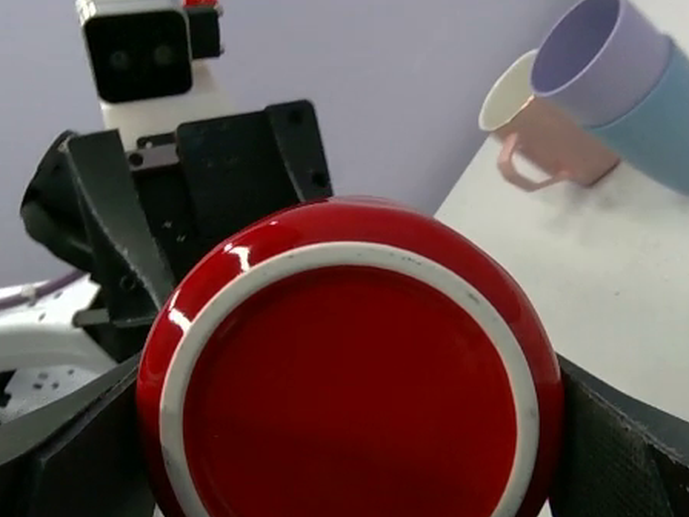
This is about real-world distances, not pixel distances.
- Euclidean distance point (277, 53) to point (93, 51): 525 mm
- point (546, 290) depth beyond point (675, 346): 140 mm
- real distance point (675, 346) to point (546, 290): 148 mm
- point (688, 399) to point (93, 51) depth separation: 114 mm
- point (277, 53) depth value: 741 mm
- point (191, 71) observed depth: 265 mm
